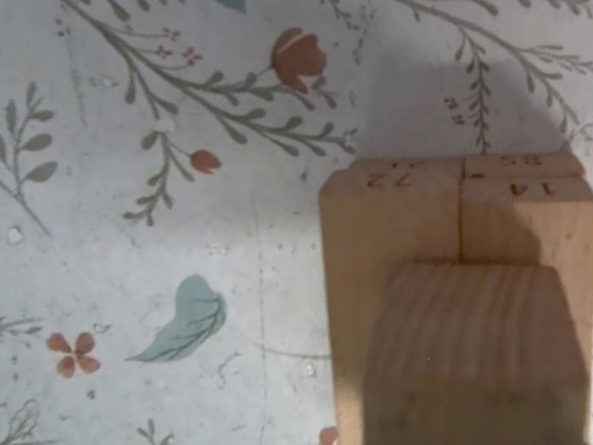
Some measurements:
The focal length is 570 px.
How much distance separates the camera from the surface at (275, 350)? Round it.
0.15 m
Distance of the surface at (569, 402) from camera < 0.1 m?
Yes
What's the distance between the surface at (569, 402) and the surface at (187, 103)? Round it.
0.10 m
depth check: the tan block seen at (474, 393) beyond the surface at (236, 18)?
No
At what distance from the camera does the surface at (101, 184) appear? Round it.
0.15 m
Let me know the depth of the surface at (187, 103). Round it.
0.14 m
